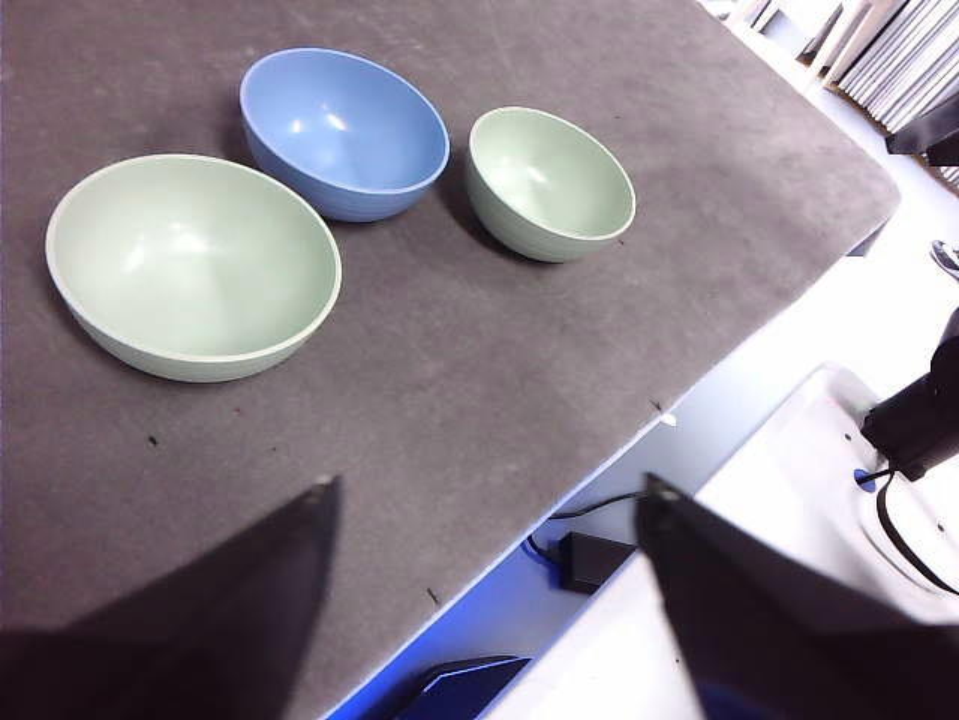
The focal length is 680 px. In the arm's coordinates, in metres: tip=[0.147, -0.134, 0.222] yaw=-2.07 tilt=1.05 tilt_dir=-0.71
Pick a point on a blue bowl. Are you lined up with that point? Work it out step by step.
Blue bowl: at (343, 132)
Where the gripper would land if it went straight down: (315, 711)
Gap right in the image ≈ -0.040 m (as if seen from straight overhead; perspective puts the point's pixel right of the landing spot)
Gap up in the image ≈ 0.384 m
Image right, in the arm's axes = (cos(yaw), sin(yaw)) = (cos(-2.07), sin(-2.07)) = (-0.479, -0.878)
Image up, in the arm's axes = (-sin(yaw), cos(yaw)) = (0.878, -0.479)
Move = gap right × image right + gap up × image up = -0.040 × (-0.479, -0.878) + 0.384 × (0.878, -0.479) = (0.356, -0.149) m
Goal = tip + move = (0.147, -0.134) + (0.356, -0.149) = (0.503, -0.283) m
Distance to move = √(0.356² + (-0.149)²) = 0.386 m
Lined up (within 0.02 m)? 0.386 ≥ 0.02, so no
